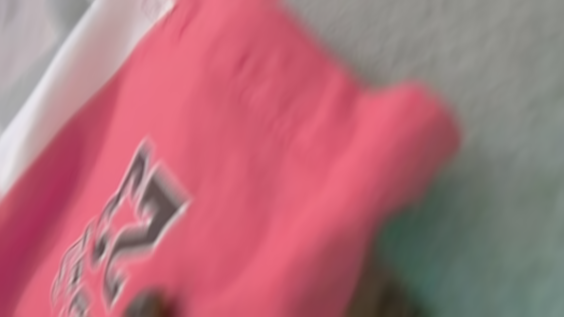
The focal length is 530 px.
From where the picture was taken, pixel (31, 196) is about 16.5 cm away.
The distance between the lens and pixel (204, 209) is 11.0 cm.
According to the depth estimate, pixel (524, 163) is 9.3 cm from the camera.
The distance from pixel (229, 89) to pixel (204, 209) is 2.8 cm.
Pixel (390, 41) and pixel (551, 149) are 4.7 cm apart.
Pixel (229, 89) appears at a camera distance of 12.1 cm.
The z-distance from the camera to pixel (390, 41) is 12.6 cm.
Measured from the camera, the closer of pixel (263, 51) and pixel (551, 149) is pixel (551, 149).
